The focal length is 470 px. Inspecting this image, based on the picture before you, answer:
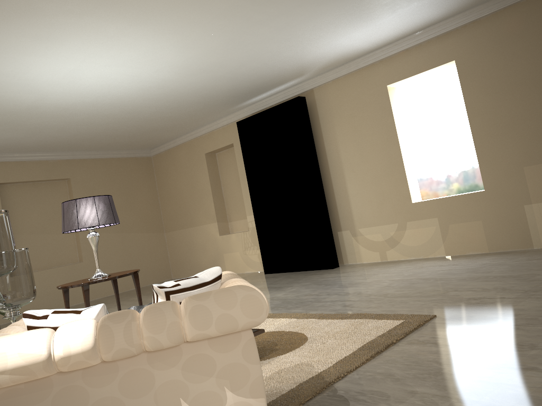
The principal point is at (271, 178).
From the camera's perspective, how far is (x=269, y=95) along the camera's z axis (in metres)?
6.36

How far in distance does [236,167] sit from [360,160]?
2.42 m

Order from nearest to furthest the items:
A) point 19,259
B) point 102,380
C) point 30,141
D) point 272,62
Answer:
1. point 102,380
2. point 19,259
3. point 272,62
4. point 30,141

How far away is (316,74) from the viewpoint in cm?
576

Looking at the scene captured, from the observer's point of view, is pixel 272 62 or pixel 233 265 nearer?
pixel 272 62

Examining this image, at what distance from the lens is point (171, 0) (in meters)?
3.30

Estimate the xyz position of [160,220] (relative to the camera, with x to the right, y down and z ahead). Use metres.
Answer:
(-1.99, 0.77, 8.41)

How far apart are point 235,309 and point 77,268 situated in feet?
21.7

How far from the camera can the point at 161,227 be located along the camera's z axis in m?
8.40

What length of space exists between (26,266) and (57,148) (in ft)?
17.1

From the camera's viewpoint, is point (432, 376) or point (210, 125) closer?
point (432, 376)

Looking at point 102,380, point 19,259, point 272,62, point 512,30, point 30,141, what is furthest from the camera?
point 30,141

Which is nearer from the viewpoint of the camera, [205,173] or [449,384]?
[449,384]

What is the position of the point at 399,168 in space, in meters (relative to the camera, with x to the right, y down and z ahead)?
(1.42, -0.10, 5.20)

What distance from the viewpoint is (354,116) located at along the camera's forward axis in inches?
219

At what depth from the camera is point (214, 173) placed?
757 cm

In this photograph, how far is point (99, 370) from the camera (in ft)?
4.28

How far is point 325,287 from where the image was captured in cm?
438

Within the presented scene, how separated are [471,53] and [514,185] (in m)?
1.35

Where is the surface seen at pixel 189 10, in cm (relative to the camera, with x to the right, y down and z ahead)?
(-61, -125, 350)

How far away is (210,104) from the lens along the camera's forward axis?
20.5 ft

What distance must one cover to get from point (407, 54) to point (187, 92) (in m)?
2.52

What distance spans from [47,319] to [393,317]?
2.03 m
